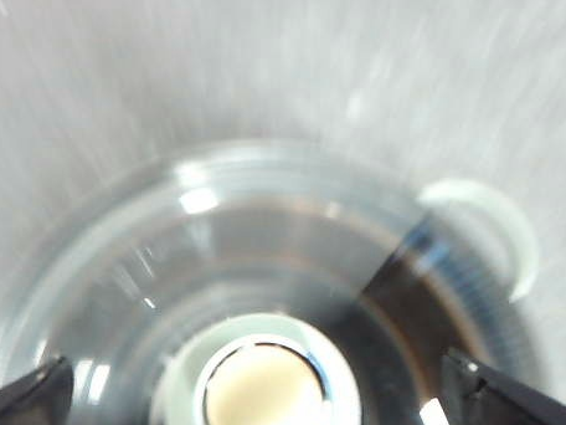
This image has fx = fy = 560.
Would moving the lid seen at [103, 282] leftward in the camera view bring it horizontally closer to the knob seen at [263, 408]? Return JSON.
Answer: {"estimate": "no"}
To swap the lid seen at [103, 282] and the knob seen at [263, 408], which way should someone at the camera slide the knob seen at [263, 408], right or left? Return JSON.
Answer: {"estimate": "left"}
